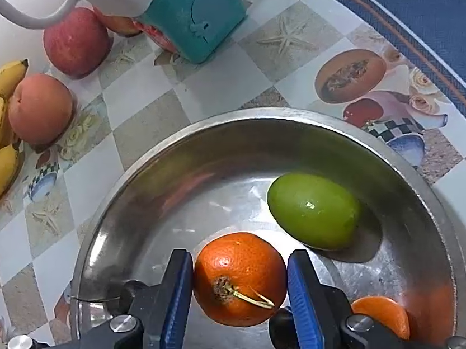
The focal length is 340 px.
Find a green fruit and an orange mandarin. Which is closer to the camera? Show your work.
Green fruit: pixel (313, 208), depth ≈ 17.0 cm
Orange mandarin: pixel (240, 279), depth ≈ 11.5 cm
Comparison: 11.5 < 17.0
Closer: orange mandarin
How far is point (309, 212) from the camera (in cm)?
17.0
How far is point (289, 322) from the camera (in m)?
0.163
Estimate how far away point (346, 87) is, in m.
0.222
